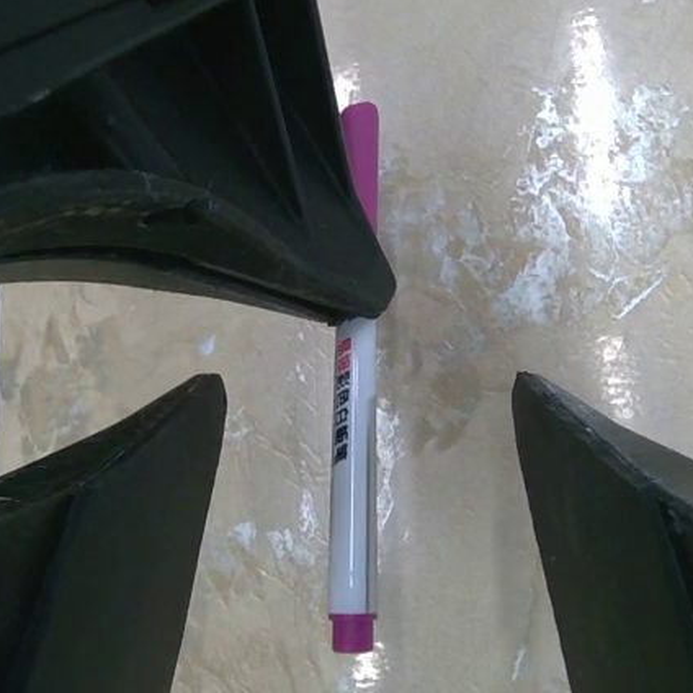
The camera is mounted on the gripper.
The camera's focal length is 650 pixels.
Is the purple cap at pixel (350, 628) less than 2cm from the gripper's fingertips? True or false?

False.

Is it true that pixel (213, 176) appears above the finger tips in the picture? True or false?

True.

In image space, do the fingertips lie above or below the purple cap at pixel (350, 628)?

Above.

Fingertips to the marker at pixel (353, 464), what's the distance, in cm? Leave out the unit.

1.8

